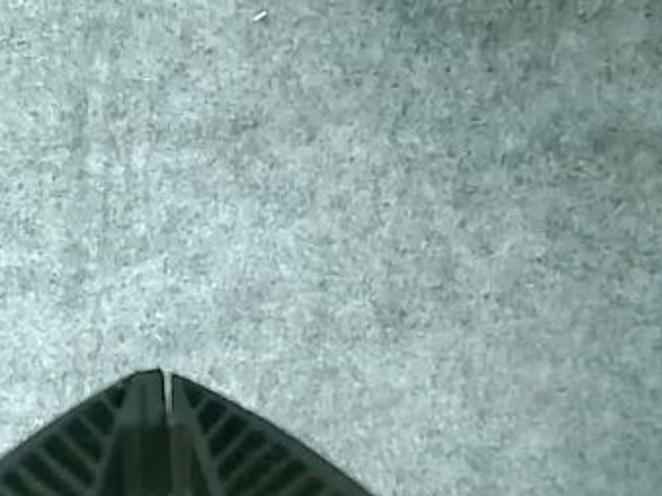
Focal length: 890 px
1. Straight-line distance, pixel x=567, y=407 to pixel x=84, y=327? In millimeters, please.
Around 117 millimeters, point to point.
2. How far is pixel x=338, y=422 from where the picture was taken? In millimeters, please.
Depth: 216 millimeters.
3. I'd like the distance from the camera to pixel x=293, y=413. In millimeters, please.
218 millimeters.
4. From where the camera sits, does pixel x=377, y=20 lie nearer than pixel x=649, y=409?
yep
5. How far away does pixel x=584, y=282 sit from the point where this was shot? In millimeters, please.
Around 220 millimeters.
